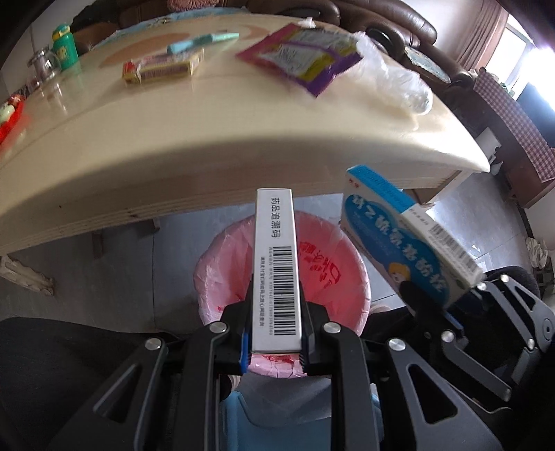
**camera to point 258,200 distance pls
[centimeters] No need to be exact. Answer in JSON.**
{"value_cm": 11}

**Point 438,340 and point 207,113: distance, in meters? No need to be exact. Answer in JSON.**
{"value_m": 0.23}

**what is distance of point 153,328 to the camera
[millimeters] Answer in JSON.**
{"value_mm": 470}

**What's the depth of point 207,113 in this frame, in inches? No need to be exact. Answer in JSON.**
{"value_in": 6}

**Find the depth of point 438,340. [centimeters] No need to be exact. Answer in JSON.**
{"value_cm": 8}

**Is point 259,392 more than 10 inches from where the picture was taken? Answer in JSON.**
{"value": true}

